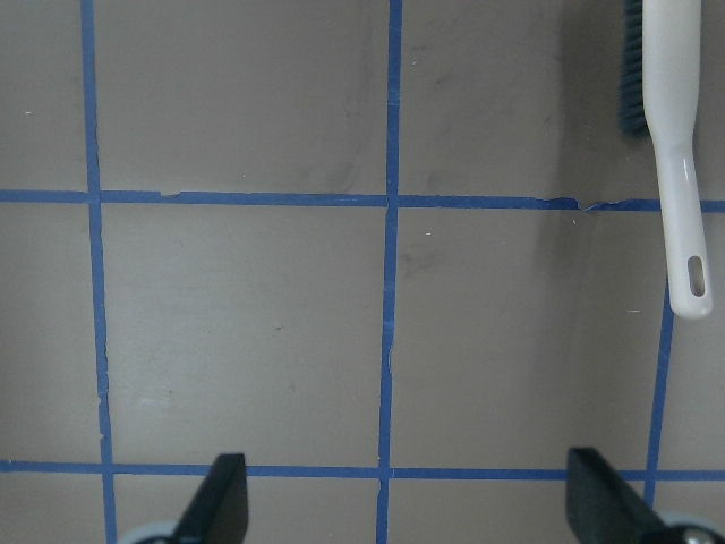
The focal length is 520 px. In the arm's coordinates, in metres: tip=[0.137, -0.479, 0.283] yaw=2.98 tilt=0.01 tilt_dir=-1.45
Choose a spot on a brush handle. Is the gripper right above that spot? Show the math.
Brush handle: at (671, 22)
Where the gripper would land: (381, 313)
Error right in the picture: about 0.204 m
Error up in the picture: about 0.212 m
Picture right, in the arm's axes = (cos(yaw), sin(yaw)) = (cos(2.98), sin(2.98)) = (-0.987, 0.161)
Picture up, in the arm's axes = (-sin(yaw), cos(yaw)) = (-0.161, -0.987)
Move = error right * picture right + error up * picture up = 0.204 * (-0.987, 0.161) + 0.212 * (-0.161, -0.987) = (-0.235, -0.176) m
New position = tip + move = (0.137, -0.479) + (-0.235, -0.176) = (-0.098, -0.655) m
Distance to move = sqrt((-0.235)^2 + (-0.176)^2) = 0.294 m
Lined up (within 0.02 m)? 0.294 >= 0.02, so no
